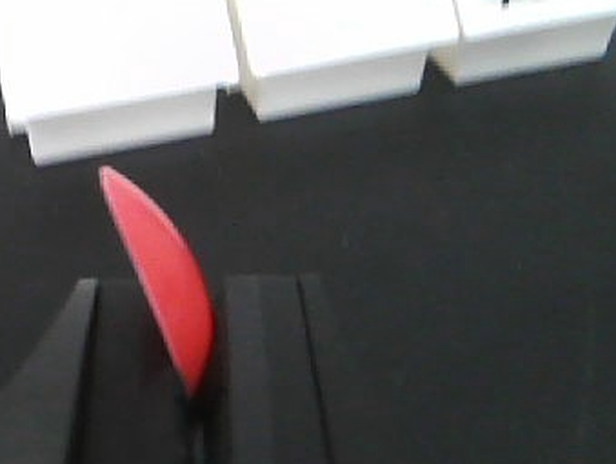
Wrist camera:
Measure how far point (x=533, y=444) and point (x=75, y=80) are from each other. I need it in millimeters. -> 324 mm
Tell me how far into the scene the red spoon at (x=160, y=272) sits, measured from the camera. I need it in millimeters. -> 105 mm
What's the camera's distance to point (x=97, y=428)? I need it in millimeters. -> 93 mm
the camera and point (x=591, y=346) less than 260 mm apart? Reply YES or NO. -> NO
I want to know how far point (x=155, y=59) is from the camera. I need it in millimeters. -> 560 mm
